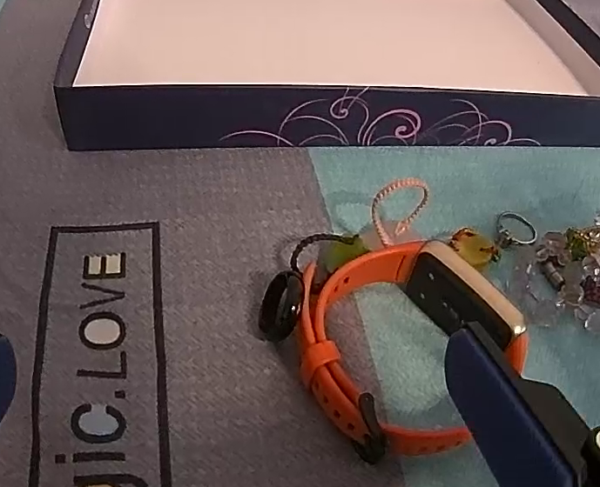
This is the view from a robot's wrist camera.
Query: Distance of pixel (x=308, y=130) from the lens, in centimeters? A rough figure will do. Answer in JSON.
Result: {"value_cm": 22}
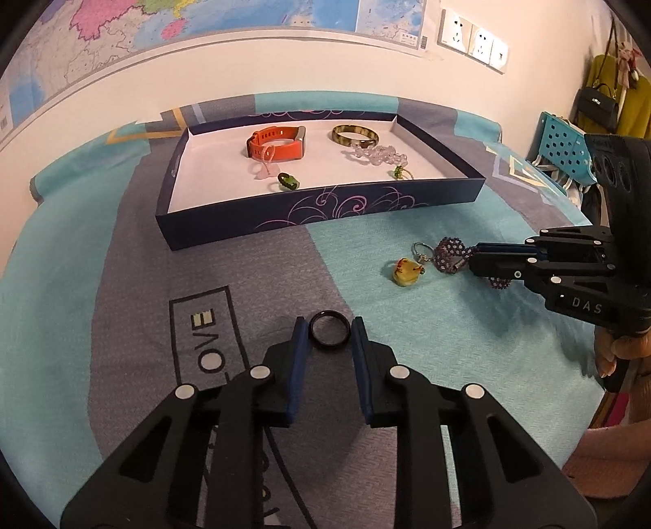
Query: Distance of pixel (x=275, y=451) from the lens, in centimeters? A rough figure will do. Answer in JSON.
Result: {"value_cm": 9}
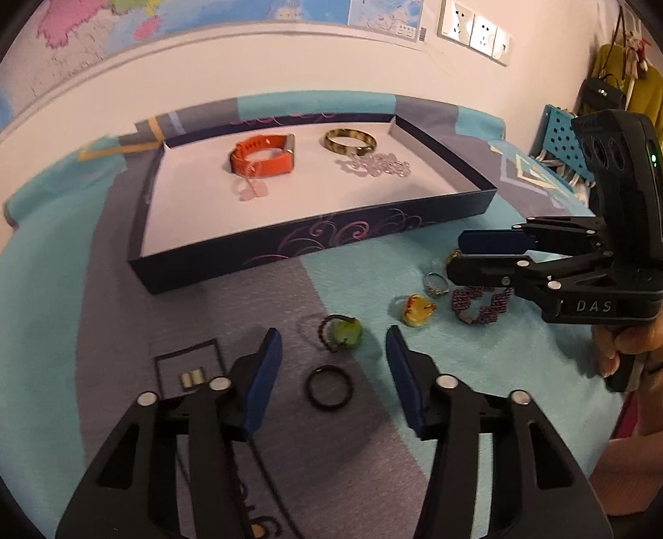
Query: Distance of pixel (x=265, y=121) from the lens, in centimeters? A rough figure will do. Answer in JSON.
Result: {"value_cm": 25}
